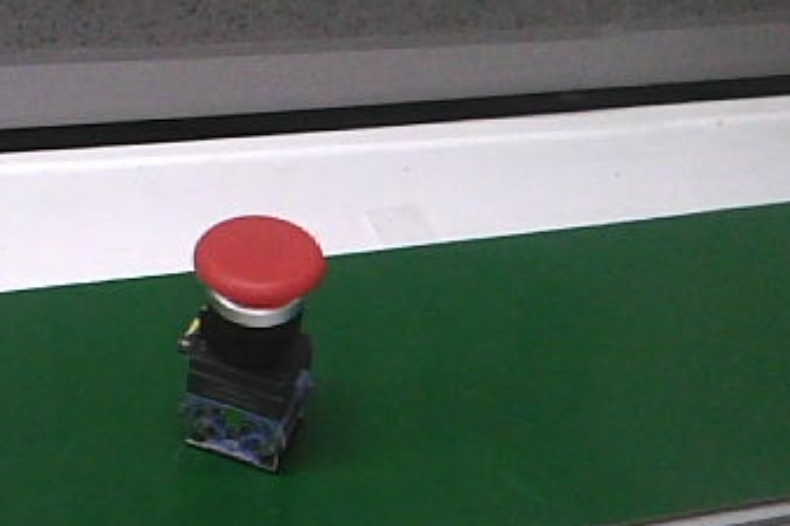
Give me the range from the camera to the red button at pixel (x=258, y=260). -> Its depth is about 31.9 centimeters.
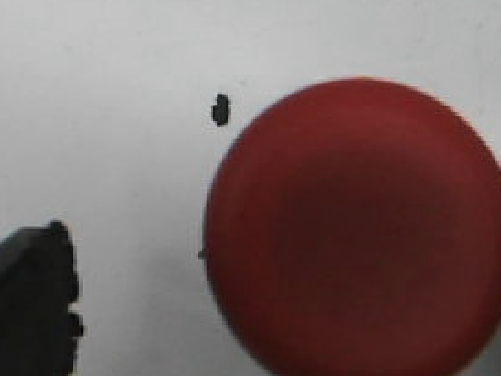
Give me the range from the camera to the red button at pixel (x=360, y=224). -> Its depth is about 10.6 centimeters.
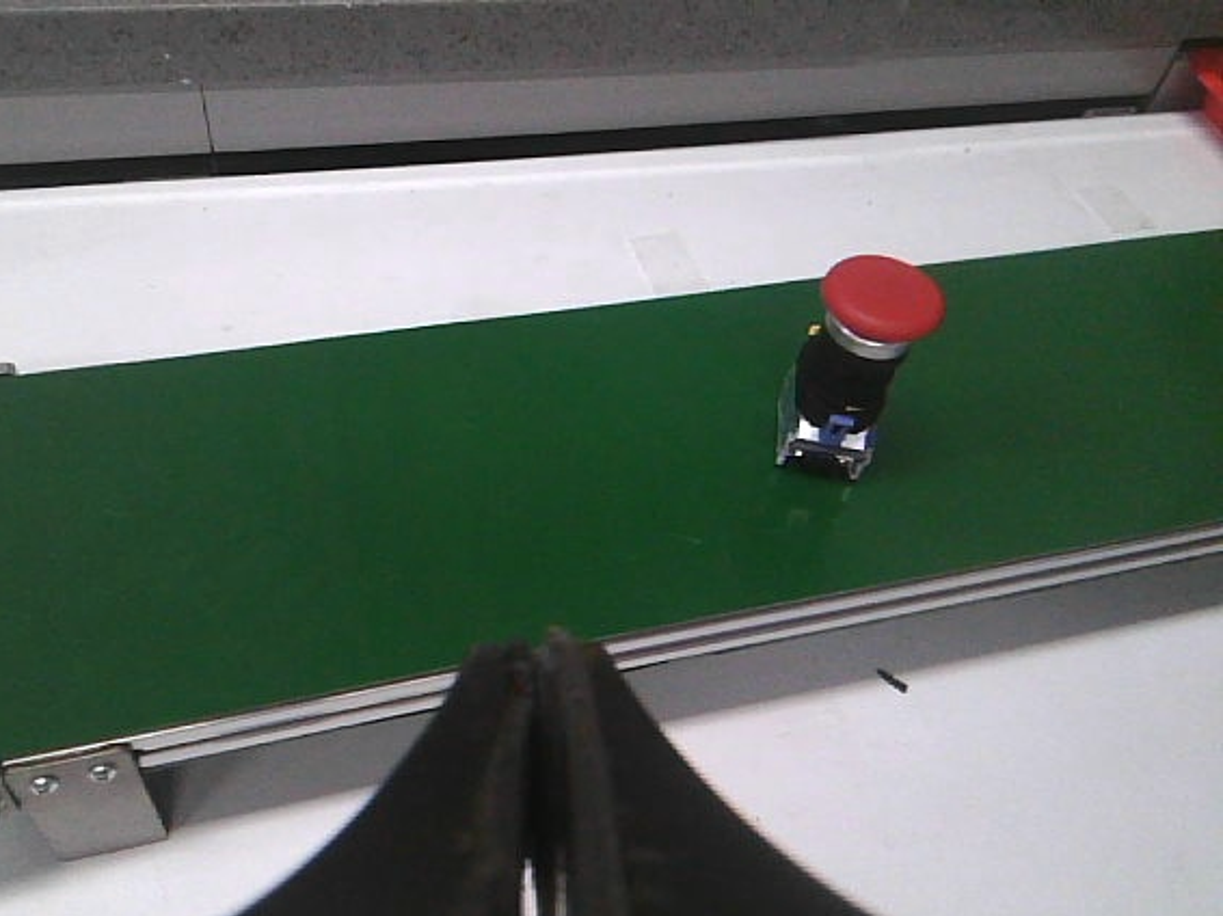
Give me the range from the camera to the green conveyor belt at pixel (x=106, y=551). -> Its depth is about 33.6 centimeters.
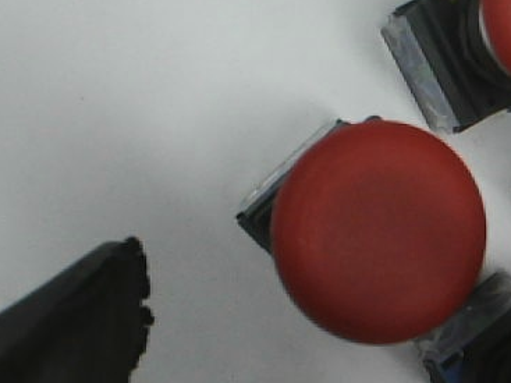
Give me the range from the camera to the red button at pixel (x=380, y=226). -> Its depth is about 11.8 centimeters.
